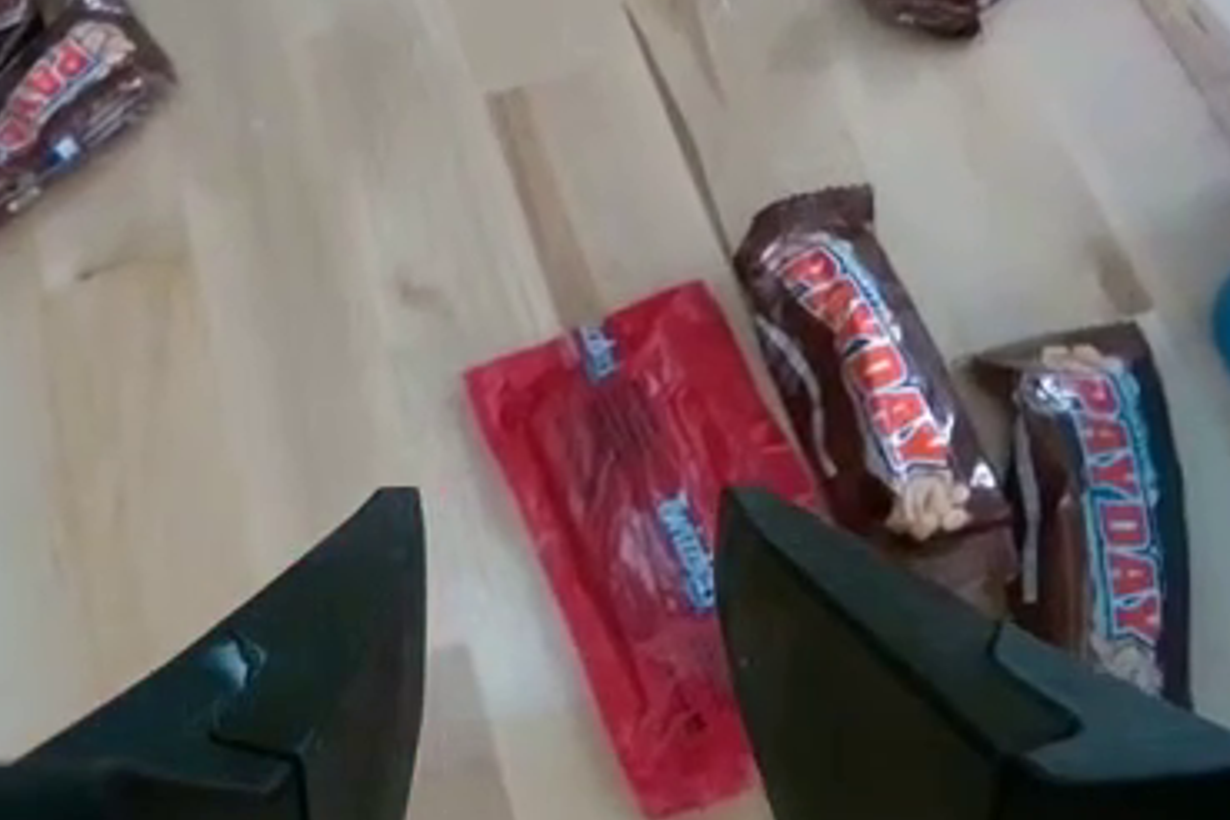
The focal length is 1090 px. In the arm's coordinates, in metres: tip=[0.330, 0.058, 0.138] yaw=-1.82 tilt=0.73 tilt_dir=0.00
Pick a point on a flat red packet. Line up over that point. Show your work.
Flat red packet: at (625, 535)
Where the gripper would land: (681, 652)
Offset right in the picture ≈ -0.011 m
Offset up in the picture ≈ 0.025 m
Picture right, in the arm's axes = (cos(yaw), sin(yaw)) = (cos(-1.82), sin(-1.82)) = (-0.247, -0.969)
Picture up, in the arm's axes = (-sin(yaw), cos(yaw)) = (0.969, -0.247)
Move = offset right × picture right + offset up × picture up = -0.011 × (-0.247, -0.969) + 0.025 × (0.969, -0.247) = (0.027, 0.004) m
Target = tip + move = (0.330, 0.058) + (0.027, 0.004) = (0.357, 0.062) m
Length of the move = √(0.027² + 0.004²) = 0.027 m
Lined up already (within 0.02 m)? 0.027 ≥ 0.02, so no
